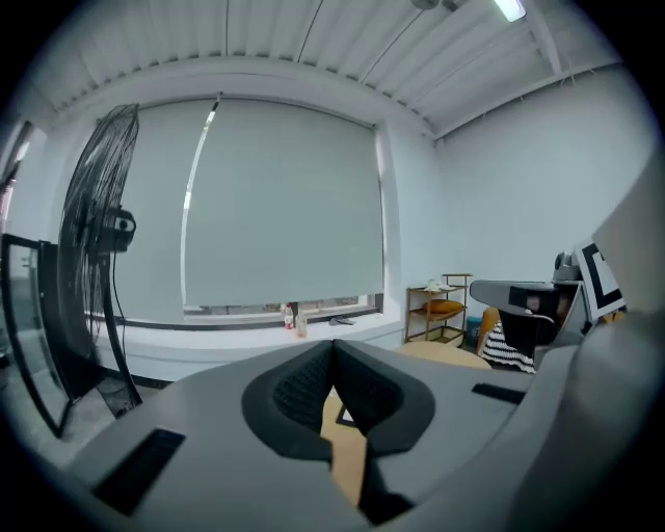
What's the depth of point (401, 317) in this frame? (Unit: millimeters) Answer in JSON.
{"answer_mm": 1434}

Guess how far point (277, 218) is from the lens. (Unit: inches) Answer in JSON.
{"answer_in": 48.5}

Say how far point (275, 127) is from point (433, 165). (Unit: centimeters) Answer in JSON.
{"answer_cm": 208.9}

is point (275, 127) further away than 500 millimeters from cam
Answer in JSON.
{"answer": true}

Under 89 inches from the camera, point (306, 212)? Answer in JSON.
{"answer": true}

